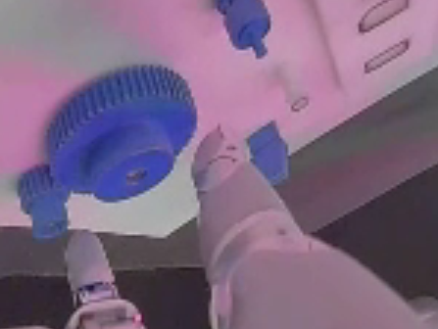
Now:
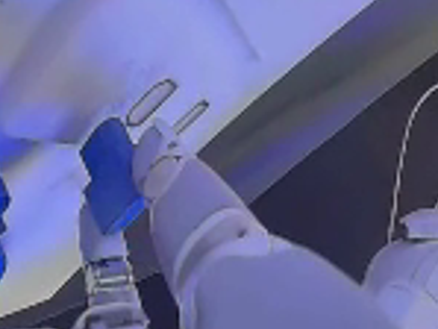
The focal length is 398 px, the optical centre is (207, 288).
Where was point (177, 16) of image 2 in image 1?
out of view
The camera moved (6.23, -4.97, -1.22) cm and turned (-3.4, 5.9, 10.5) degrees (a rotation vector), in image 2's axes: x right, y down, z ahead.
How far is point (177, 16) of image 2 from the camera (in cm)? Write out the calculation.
Match in image 1: out of view, so can't triangulate
Depth by eye ~ 11.9 cm
